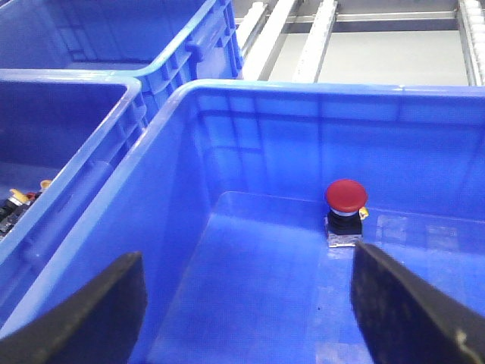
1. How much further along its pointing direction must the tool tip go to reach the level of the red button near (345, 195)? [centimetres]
21.6 cm
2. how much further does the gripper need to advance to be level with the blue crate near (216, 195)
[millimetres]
317 mm
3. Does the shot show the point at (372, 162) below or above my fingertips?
above
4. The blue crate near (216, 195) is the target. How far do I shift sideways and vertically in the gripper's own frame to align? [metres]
0.032 m left, 0.113 m down
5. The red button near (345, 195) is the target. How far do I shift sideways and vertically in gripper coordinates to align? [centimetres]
9.6 cm right, 6.9 cm down
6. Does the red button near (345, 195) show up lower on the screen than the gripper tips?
no
